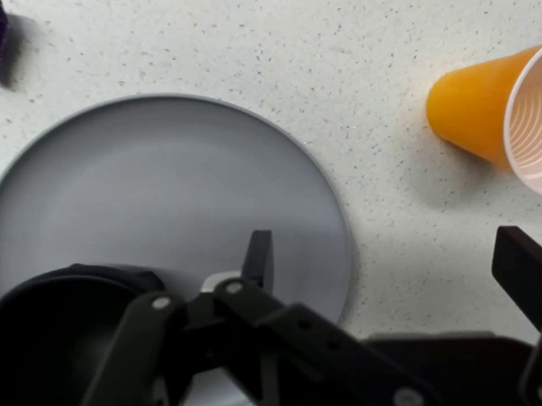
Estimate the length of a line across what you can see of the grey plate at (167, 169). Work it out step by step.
True size ≈ 14.2 cm
Edges: (163, 281), (171, 95)
Size in pixels = √((171 − 163)² + (281 − 95)²) = 186 px
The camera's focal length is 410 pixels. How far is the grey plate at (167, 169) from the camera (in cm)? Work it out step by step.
Distance = focal length × true size / size in pixels = 410 × 14.2 / 186 = 31.3 cm
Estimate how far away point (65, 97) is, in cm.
27.4
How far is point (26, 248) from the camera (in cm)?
29.0
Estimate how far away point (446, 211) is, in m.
0.357
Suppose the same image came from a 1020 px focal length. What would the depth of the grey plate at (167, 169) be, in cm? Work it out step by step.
Distance = focal length × true size / size in pixels = 1020 × 14.2 / 186 = 77.9 cm
